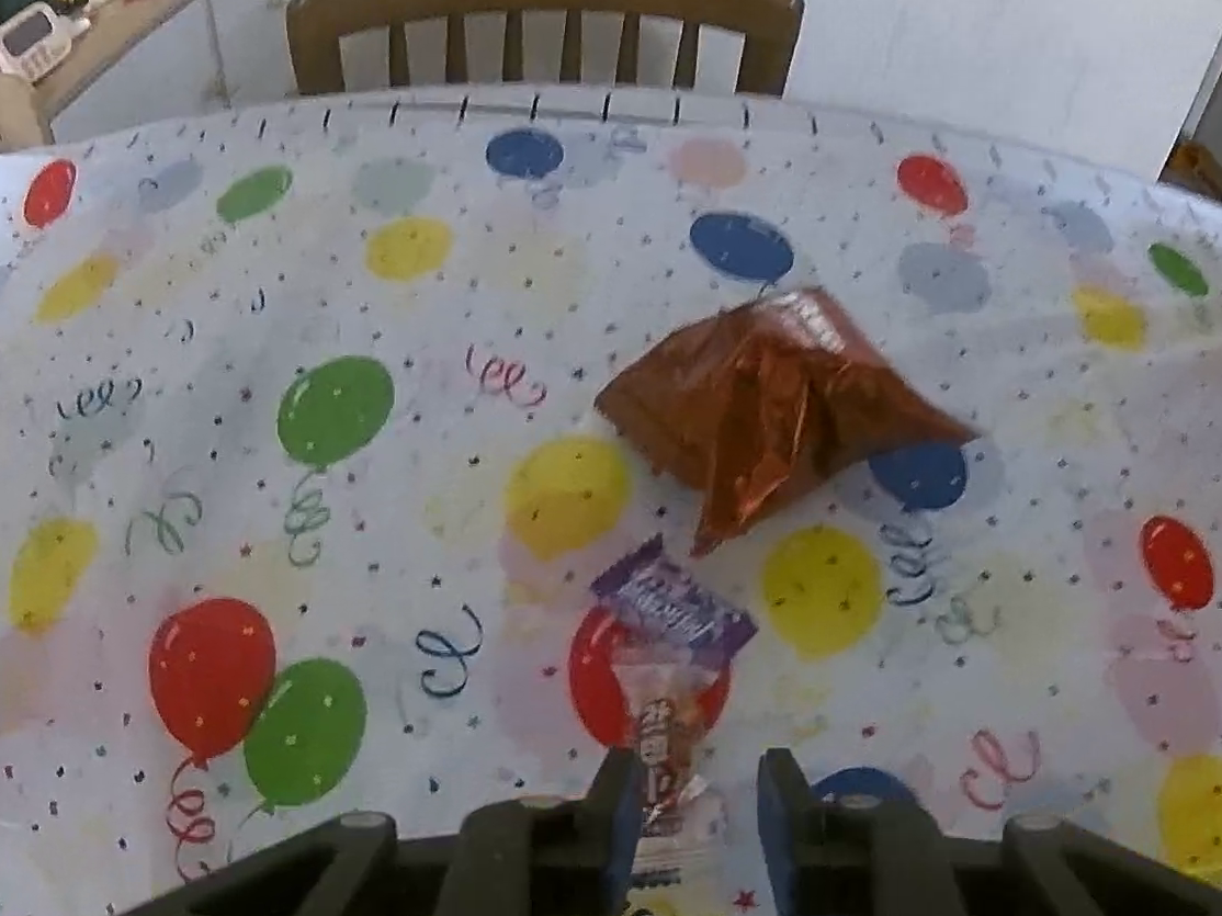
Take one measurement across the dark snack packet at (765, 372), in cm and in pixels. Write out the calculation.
True size ≈ 5.9 cm
Edges: (737, 306), (814, 488)
Apparent size = √((814 - 737)² + (488 - 306)²) = 198 px
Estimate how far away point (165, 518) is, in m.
0.223
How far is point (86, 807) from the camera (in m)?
0.170
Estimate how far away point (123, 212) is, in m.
0.319
